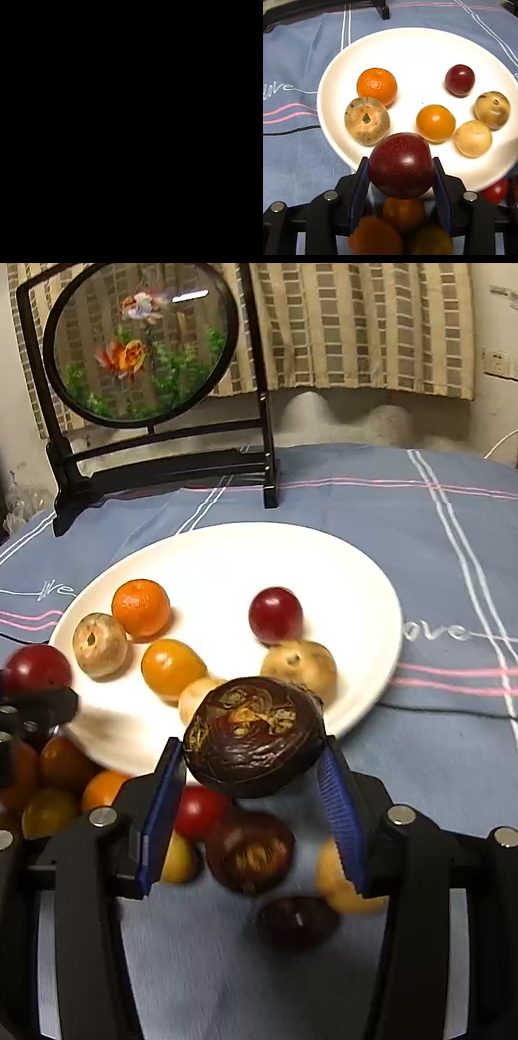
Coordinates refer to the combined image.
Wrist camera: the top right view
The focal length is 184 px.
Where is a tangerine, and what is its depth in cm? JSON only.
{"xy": [377, 86], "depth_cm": 18.7}
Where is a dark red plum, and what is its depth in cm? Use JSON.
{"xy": [401, 165], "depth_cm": 9.4}
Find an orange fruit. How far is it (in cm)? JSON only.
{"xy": [436, 122], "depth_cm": 16.7}
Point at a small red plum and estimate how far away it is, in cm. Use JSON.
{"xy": [459, 80], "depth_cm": 20.8}
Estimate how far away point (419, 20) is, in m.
0.36
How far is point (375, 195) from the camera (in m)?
0.16
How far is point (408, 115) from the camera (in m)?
0.21
